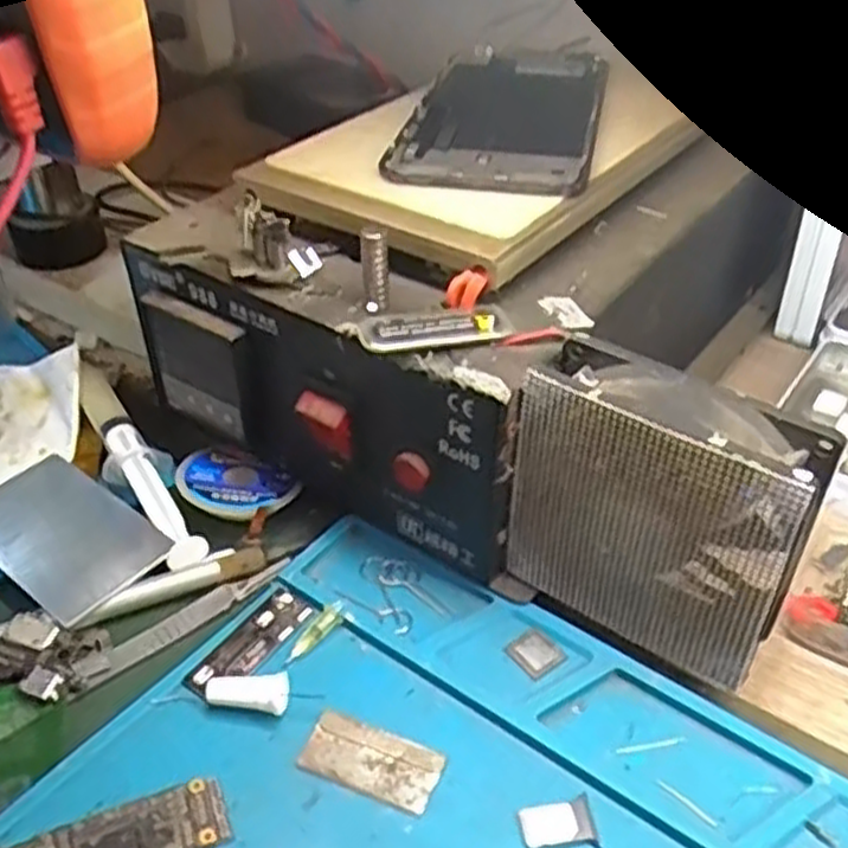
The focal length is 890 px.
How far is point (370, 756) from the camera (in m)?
0.25
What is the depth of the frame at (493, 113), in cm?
34.3
